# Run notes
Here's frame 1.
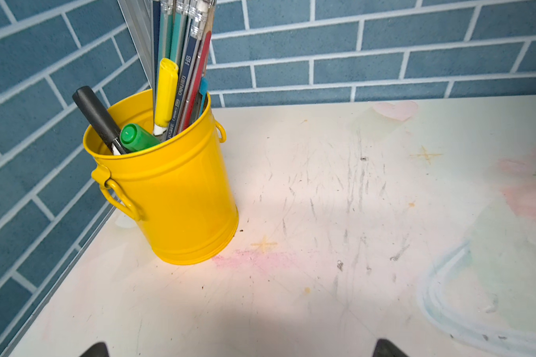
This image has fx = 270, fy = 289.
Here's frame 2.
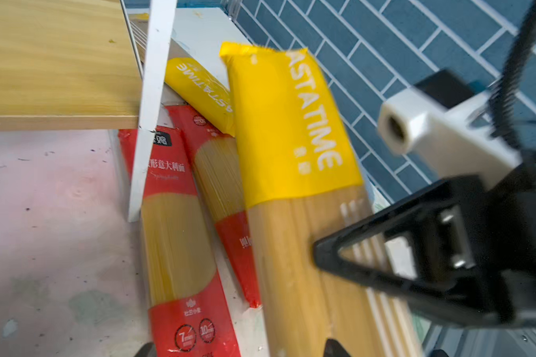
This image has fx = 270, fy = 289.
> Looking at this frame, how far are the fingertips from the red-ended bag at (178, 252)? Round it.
7 inches.
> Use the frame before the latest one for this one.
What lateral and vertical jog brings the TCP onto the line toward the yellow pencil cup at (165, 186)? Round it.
Left: 2 inches; up: 0 inches.
